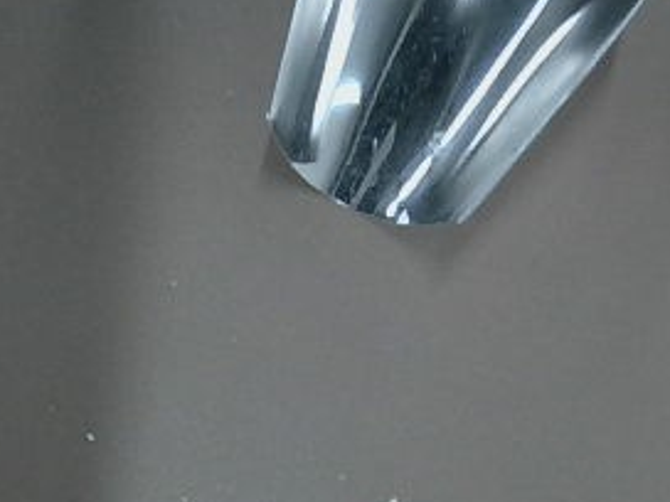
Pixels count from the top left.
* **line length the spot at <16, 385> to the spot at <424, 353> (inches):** 5.3
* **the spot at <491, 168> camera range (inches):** 13.6
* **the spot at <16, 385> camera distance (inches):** 14.5
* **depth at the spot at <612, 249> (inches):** 14.6
